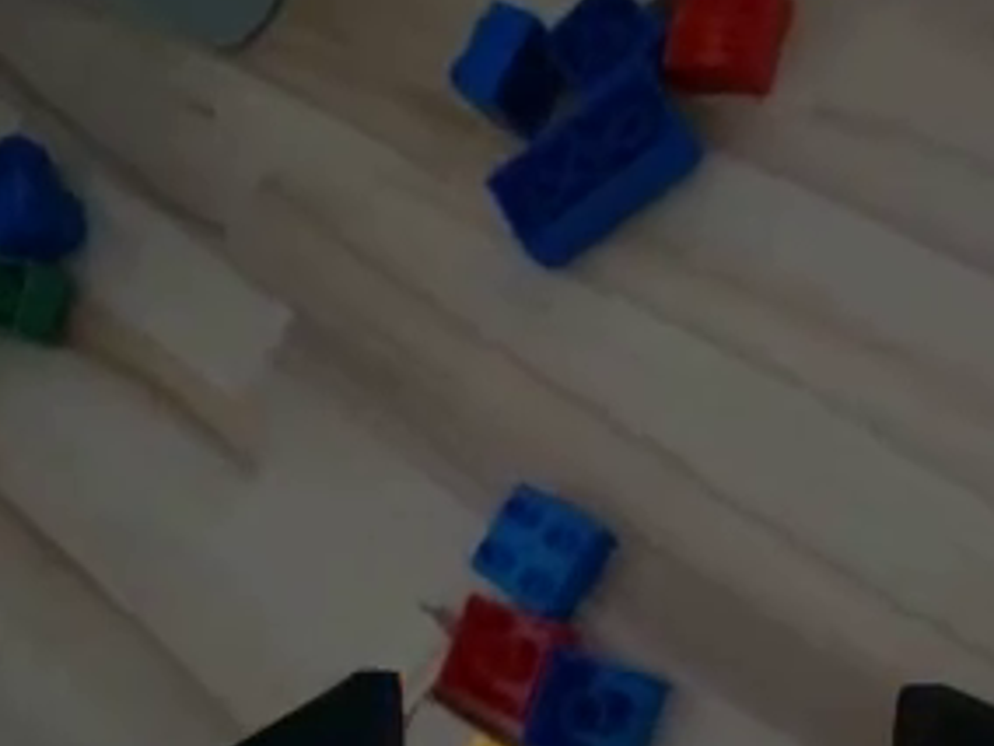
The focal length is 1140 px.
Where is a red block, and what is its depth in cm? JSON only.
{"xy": [729, 8], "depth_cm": 35.4}
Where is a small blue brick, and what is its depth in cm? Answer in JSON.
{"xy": [540, 555], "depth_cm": 35.1}
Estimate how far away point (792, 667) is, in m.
0.332
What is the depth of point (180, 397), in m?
0.453
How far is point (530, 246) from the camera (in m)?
0.370
